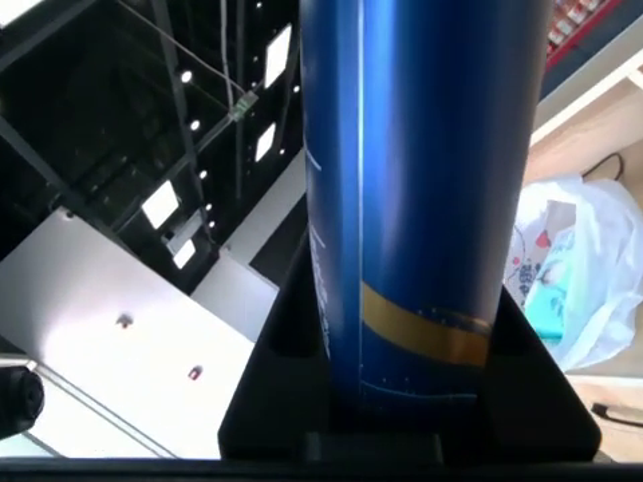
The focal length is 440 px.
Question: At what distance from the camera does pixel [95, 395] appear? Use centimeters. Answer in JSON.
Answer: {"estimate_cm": 383.6}

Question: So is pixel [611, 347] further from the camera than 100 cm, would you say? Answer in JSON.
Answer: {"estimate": false}

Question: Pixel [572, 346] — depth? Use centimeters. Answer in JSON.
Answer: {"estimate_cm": 51.3}

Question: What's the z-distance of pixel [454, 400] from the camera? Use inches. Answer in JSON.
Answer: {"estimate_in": 2.7}

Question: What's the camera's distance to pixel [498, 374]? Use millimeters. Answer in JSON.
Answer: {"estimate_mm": 75}

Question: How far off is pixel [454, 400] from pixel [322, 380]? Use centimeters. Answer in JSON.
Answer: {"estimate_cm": 2.2}

